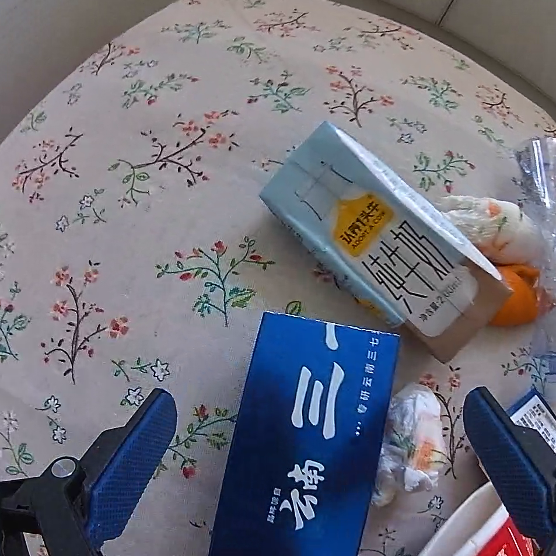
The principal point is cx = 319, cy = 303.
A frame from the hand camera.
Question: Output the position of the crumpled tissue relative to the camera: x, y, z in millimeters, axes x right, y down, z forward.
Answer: 38, 65, 140

